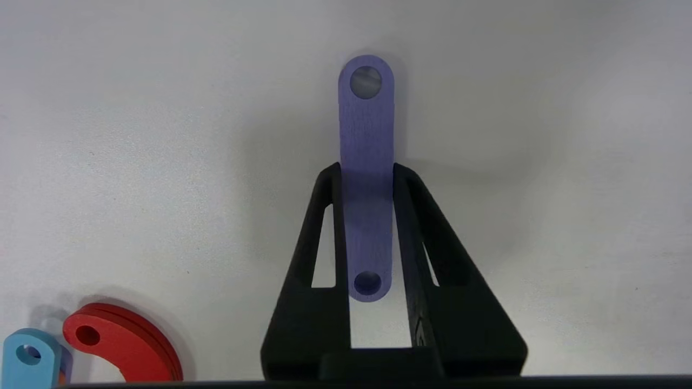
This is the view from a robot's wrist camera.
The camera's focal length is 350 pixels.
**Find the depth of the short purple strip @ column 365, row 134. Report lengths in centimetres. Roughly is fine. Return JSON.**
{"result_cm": 11}

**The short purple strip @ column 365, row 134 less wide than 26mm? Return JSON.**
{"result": true}

